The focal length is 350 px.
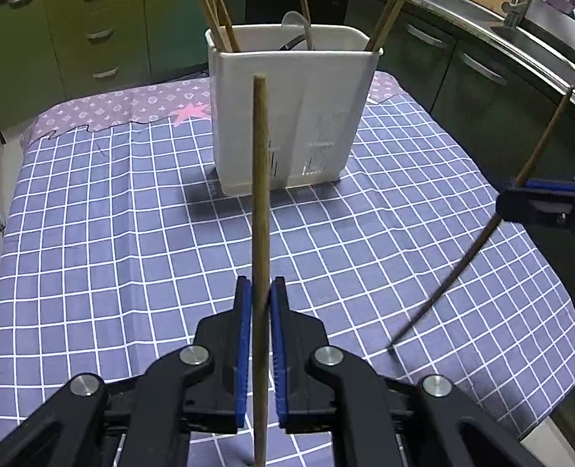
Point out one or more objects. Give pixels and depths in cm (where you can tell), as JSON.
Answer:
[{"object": "light chopstick", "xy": [261, 171]}, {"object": "white holder", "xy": [291, 114], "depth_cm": 28.5}, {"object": "checked cloth", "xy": [126, 228], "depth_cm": 31.0}]

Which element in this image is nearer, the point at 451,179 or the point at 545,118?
the point at 451,179

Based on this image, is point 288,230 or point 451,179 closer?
point 288,230

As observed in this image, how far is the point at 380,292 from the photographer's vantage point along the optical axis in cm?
30.5

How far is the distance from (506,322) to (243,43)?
14.44 inches

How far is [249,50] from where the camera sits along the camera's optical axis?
276mm

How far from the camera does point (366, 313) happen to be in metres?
0.291

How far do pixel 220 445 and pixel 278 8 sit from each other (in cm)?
143.0

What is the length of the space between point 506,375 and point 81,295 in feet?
1.283

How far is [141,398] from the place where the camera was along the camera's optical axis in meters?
0.065

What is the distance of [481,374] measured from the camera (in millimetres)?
262

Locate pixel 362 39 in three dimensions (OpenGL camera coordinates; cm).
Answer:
(7.2, 17.6, -28.1)

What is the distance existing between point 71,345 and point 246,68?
259 mm

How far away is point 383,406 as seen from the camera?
6.6 cm

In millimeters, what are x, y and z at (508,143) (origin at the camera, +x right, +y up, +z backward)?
(561, 209, -730)

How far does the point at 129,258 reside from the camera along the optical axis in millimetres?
291

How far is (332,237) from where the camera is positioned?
1.099 ft

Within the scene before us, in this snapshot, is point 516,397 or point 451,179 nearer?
point 516,397
